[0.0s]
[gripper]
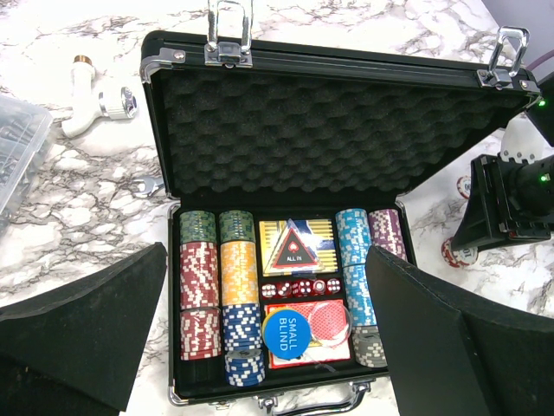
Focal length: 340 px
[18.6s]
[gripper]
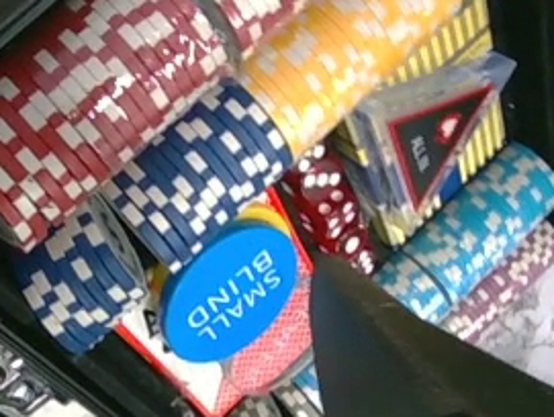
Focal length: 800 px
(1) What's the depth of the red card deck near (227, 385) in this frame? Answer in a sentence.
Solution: From the viewpoint of this photo, the red card deck near (227, 385) is 29.6 centimetres away.
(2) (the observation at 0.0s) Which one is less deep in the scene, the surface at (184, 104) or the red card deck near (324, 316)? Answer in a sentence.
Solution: Of the surface at (184, 104) and the red card deck near (324, 316), nearest the camera position is the surface at (184, 104).
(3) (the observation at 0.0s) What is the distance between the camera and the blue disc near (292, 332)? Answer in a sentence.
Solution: Along the camera's viewing axis, the blue disc near (292, 332) is 35.8 centimetres out.
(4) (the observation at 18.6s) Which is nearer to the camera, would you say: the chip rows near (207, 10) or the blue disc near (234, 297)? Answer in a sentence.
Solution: Measured from the camera, the closer of the chip rows near (207, 10) and the blue disc near (234, 297) is the chip rows.
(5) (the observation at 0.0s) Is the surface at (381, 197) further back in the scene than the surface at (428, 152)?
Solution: Yes
